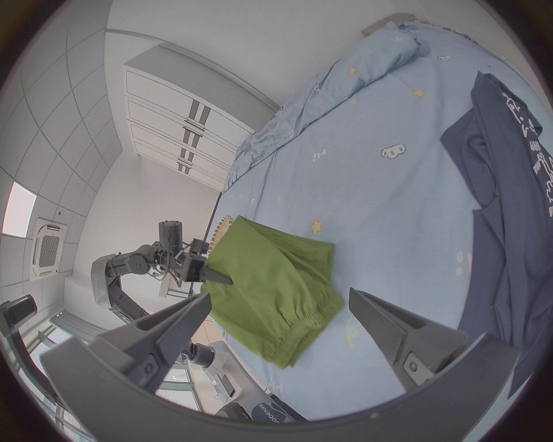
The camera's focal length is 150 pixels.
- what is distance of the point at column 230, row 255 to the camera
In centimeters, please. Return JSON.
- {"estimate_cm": 28.1}
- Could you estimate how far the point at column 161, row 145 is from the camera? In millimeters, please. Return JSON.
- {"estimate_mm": 1582}
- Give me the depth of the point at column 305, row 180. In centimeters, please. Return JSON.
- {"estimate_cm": 45.0}
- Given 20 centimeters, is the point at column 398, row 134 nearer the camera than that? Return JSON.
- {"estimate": false}
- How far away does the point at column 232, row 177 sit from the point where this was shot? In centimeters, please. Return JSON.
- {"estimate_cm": 118.7}
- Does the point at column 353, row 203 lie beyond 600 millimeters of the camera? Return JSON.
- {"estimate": false}
